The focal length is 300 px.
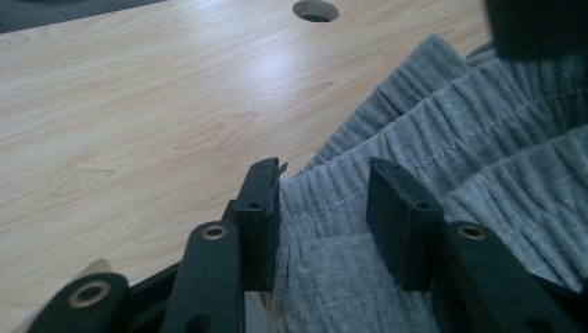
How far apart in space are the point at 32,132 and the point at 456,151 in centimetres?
24.4

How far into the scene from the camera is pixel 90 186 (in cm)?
17.2

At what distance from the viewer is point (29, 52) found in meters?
0.239

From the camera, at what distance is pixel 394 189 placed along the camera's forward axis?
0.082 m

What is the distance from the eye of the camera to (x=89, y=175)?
0.577 feet

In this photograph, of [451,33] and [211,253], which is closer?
[211,253]

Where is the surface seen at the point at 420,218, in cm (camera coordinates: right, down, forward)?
(3.0, 1.2, 7.1)

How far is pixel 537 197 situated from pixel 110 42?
0.309 m

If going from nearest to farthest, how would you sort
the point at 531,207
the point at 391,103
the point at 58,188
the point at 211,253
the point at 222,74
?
the point at 211,253
the point at 531,207
the point at 391,103
the point at 58,188
the point at 222,74

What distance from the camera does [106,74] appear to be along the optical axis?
0.230 metres

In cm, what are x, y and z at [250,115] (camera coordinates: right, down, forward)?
(-3.2, -3.6, 21.6)

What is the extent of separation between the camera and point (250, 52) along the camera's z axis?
0.862 ft

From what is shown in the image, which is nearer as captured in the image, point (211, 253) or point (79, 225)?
point (211, 253)

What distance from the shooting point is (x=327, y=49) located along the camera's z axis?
276mm

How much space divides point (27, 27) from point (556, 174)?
1.746 meters

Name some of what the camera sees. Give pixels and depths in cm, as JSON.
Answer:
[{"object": "ribbed waistband", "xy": [333, 193], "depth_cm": 13.1}]

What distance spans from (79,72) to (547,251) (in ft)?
0.976

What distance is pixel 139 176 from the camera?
17.8cm
